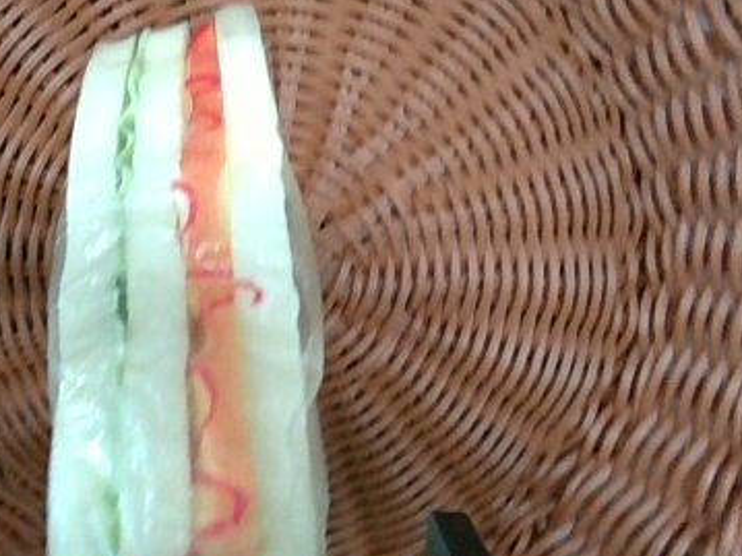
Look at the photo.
- A puck slides from the wrapped sandwich at (191, 360) horizontally toward the left border of the image. Will it go over the image's central vertical line?
= no
- Which side of the image has the basket at (581, 71) in it, left or right?
= right
- If the basket at (581, 71) were knocked straight sideways toward the farther of the photo's left and right edges, which edge would it head for, left or right?
= left
